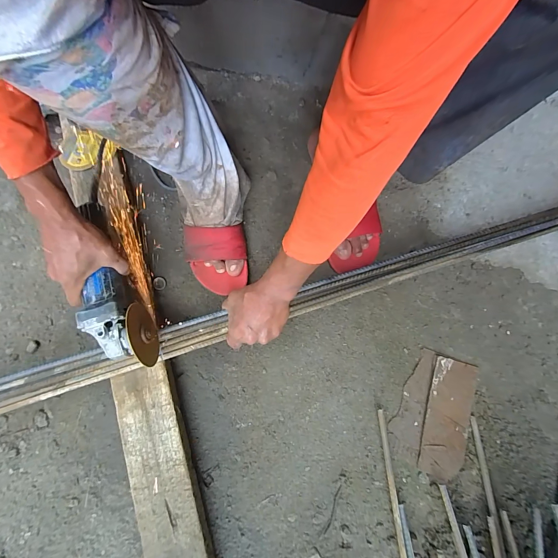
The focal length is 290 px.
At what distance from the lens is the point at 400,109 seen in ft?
0.744

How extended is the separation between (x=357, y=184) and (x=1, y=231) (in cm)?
68.4

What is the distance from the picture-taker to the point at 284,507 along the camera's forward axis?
0.496 metres

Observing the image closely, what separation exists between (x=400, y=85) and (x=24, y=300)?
0.704 meters

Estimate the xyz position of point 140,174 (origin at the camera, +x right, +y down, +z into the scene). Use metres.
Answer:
(-0.283, -0.214, 0.597)

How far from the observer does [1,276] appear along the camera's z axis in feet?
1.834

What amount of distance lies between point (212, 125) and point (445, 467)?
2.141ft

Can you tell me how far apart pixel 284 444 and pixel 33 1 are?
1.930 feet

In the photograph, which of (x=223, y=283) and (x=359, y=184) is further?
(x=223, y=283)

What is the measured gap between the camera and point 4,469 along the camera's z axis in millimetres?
517

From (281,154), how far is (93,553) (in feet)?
2.631

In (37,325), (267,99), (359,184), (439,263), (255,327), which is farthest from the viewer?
(267,99)

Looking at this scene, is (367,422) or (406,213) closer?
(367,422)

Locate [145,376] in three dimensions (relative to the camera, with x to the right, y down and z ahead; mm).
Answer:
(-224, 163, 489)

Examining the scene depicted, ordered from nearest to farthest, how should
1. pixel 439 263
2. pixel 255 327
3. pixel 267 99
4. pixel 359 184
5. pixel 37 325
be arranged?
pixel 359 184 → pixel 255 327 → pixel 439 263 → pixel 37 325 → pixel 267 99

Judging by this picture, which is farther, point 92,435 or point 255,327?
point 92,435

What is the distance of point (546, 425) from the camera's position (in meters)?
0.507

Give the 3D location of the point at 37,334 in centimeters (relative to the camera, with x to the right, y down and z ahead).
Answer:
(-46.5, 10.5, 55.8)

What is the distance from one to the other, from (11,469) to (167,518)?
31.4 cm

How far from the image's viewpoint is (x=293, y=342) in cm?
55.1

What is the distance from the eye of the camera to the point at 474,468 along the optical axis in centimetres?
50.5

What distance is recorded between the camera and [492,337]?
1.793 ft

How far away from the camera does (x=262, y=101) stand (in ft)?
2.107
